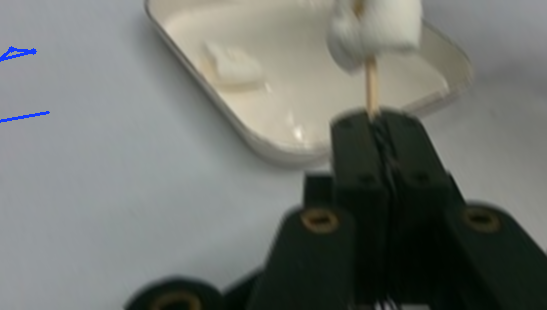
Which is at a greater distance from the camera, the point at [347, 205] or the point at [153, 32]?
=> point at [153, 32]
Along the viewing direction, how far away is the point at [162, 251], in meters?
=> 0.172
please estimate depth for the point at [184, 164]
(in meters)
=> 0.200
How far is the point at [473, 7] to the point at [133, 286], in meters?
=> 0.315
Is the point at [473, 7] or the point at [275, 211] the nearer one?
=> point at [275, 211]
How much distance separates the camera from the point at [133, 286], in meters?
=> 0.162
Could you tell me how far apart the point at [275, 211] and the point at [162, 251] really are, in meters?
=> 0.046
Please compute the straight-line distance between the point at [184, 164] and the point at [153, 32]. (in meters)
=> 0.101
